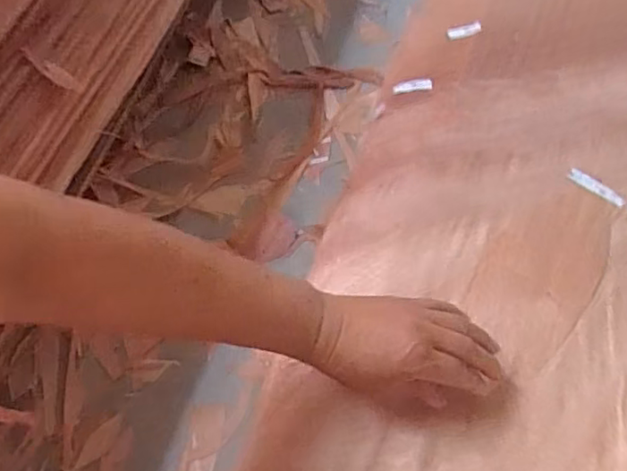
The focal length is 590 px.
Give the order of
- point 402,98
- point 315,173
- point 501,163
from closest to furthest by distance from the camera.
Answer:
point 501,163
point 402,98
point 315,173

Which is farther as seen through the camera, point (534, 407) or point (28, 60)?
point (28, 60)

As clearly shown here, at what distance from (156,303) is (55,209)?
0.08 meters

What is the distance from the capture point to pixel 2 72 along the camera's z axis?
0.96m

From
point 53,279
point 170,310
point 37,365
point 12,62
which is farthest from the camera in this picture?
point 37,365

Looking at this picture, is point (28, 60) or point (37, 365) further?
point (37, 365)

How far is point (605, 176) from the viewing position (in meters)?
0.56

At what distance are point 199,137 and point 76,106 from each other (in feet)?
1.76

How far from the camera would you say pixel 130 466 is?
1.21 meters

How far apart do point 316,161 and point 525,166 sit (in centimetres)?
105.5

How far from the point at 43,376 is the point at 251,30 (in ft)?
4.02

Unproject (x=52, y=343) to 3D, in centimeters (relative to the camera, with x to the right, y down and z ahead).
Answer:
(-55.9, 23.1, 127.3)

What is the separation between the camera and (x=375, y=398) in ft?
1.45

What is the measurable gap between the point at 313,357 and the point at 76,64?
3.078 ft

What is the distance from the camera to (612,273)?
1.672ft

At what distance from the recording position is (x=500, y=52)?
2.163 ft

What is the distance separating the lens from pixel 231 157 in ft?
5.33

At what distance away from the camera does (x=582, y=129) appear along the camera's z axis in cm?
59.4

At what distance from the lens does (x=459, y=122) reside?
602 mm

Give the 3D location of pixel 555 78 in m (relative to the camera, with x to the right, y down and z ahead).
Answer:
(0.260, -0.169, 0.638)

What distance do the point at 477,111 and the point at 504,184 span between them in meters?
0.09

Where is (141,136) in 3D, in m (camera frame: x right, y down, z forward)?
(-0.464, -0.267, 1.605)

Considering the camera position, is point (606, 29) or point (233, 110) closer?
point (606, 29)
